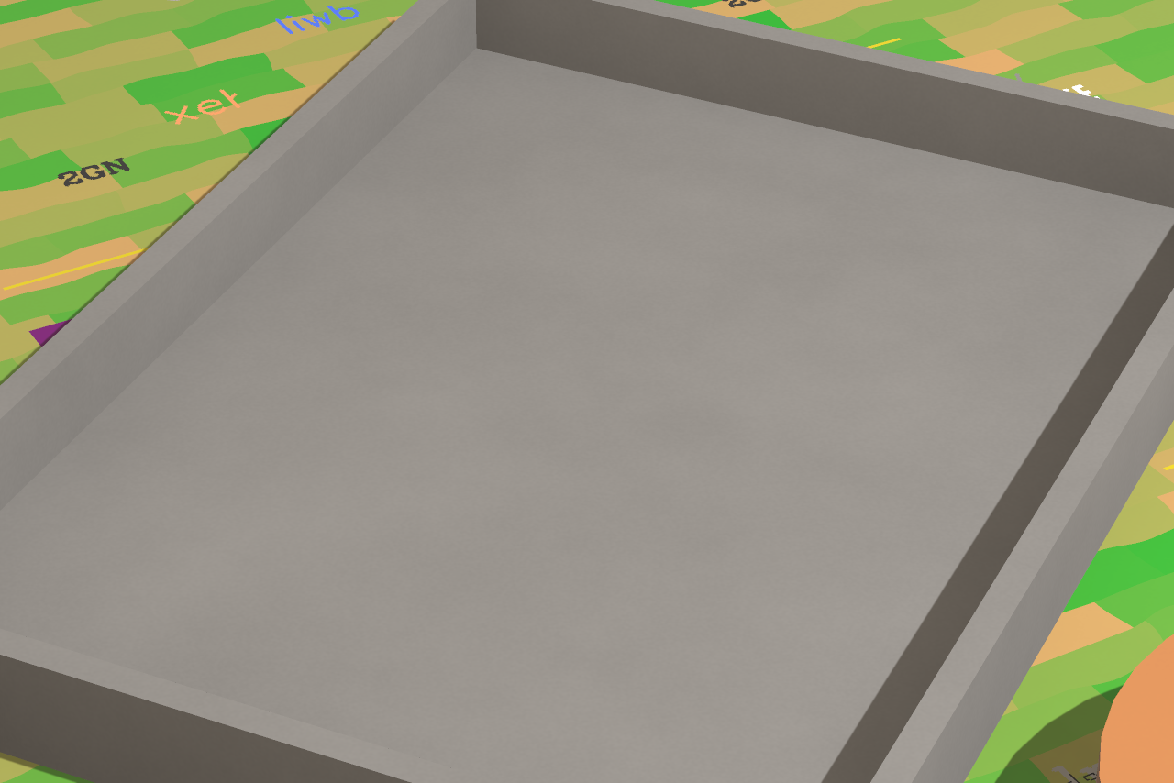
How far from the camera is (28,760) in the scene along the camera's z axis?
0.58 m

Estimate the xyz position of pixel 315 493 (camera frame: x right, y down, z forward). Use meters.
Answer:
(-0.048, 0.018, 0.635)

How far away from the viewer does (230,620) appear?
1.981 ft

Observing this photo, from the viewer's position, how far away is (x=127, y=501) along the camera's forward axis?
632 millimetres

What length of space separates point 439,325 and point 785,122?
4.18 inches

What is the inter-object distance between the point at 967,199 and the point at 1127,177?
0.107ft

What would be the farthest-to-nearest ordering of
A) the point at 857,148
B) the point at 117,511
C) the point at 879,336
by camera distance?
the point at 857,148
the point at 879,336
the point at 117,511

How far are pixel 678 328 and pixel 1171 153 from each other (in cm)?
11.1

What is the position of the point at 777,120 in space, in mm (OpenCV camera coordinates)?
(40, -57, 748)

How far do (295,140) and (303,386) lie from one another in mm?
63

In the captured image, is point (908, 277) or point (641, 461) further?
point (908, 277)

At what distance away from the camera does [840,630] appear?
1.977 ft

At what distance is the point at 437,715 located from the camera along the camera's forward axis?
583 millimetres

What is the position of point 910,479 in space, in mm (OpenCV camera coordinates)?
(58, 16, 639)

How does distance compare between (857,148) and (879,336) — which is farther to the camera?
(857,148)

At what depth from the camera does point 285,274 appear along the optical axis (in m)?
0.70

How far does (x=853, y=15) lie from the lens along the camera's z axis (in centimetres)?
79.4

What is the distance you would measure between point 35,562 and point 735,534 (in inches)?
4.82

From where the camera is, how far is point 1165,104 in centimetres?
76.1

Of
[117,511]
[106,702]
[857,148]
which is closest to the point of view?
[106,702]

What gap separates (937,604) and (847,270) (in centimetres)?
10.9

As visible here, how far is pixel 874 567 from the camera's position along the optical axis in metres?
0.62

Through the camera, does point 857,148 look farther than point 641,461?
Yes
